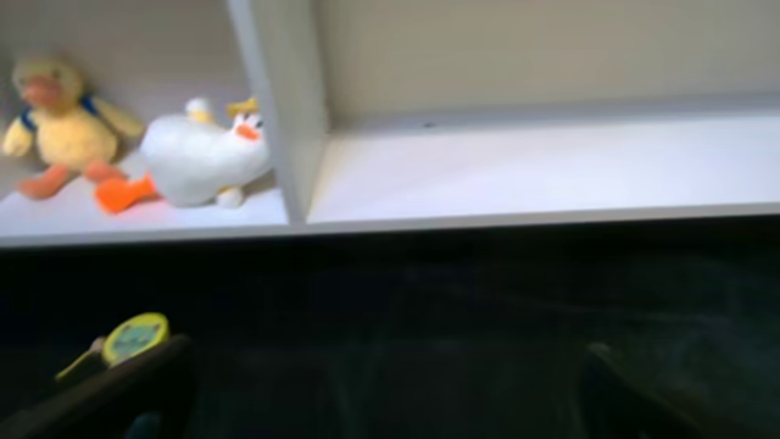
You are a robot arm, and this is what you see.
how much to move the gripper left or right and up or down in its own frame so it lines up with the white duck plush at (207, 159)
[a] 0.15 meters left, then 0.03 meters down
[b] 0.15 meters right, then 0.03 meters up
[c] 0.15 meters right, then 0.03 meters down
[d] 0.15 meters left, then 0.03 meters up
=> a
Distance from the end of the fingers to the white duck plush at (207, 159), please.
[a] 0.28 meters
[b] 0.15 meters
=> a
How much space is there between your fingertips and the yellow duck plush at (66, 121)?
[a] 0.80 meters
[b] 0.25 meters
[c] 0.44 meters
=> c
